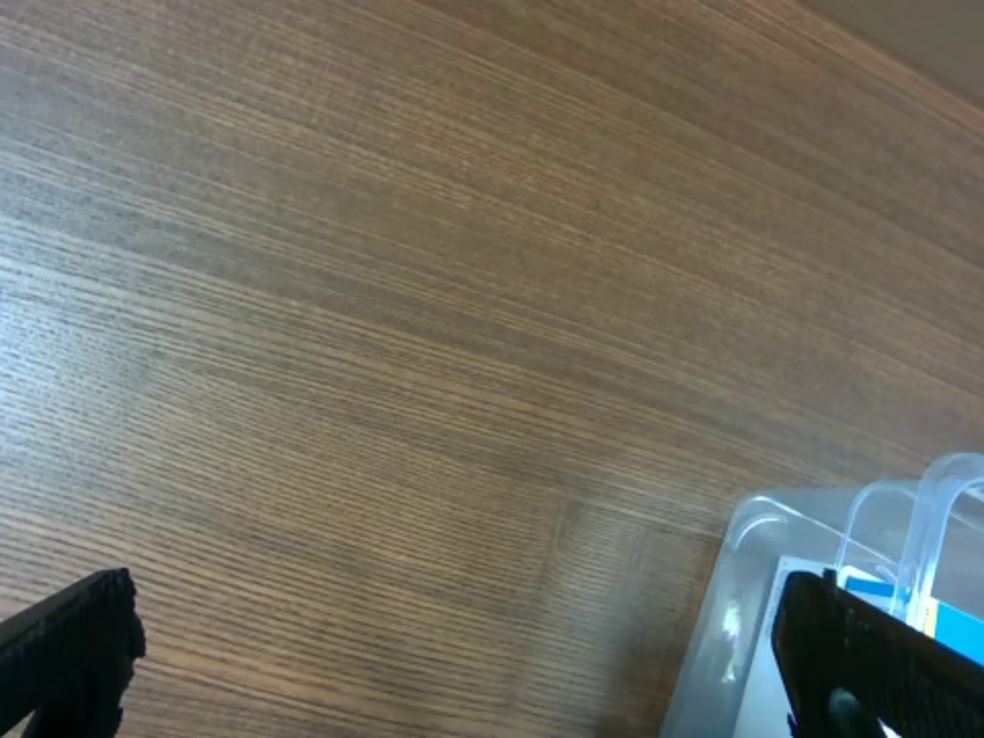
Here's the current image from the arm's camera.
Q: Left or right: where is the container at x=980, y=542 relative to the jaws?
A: right
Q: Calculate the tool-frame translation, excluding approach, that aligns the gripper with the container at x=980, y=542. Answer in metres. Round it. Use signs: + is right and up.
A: 0.18, -0.08
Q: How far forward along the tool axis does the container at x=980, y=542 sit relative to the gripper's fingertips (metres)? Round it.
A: 0.11
